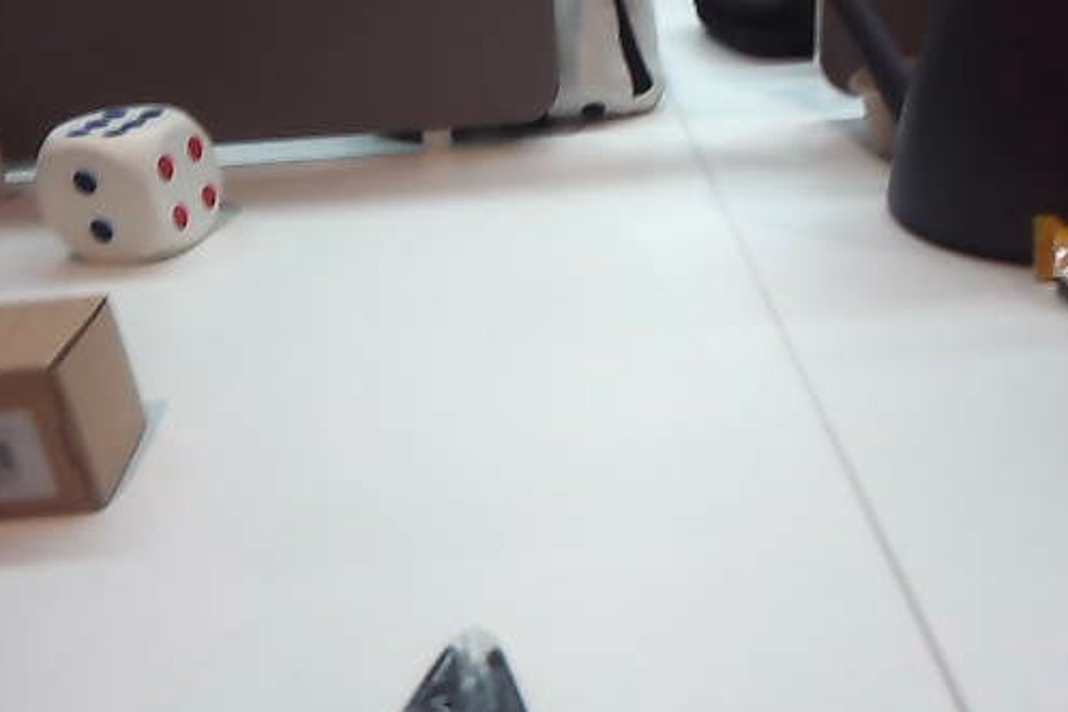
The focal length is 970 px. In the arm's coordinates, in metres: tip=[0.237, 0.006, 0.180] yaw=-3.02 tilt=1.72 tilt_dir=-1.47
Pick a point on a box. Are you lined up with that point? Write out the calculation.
Box: at (5, 412)
Spot straight below the gripper: below the picture
Offset right in the picture ≈ -0.213 m
Offset up in the picture ≈ 0.241 m
Picture right, in the arm's axes = (cos(yaw), sin(yaw)) = (cos(-3.02), sin(-3.02)) = (-0.993, -0.121)
Picture up, in the arm's axes = (-sin(yaw), cos(yaw)) = (0.121, -0.993)
Move = offset right · picture right + offset up · picture up = -0.213 · (-0.993, -0.121) + 0.241 · (0.121, -0.993) = (0.241, -0.214) m
New position = tip + move = (0.237, 0.006) + (0.241, -0.214) = (0.478, -0.208) m
Distance to move = √(0.241² + (-0.214)²) = 0.322 m
Lined up (within 0.02 m)? 0.322 ≥ 0.02, so no
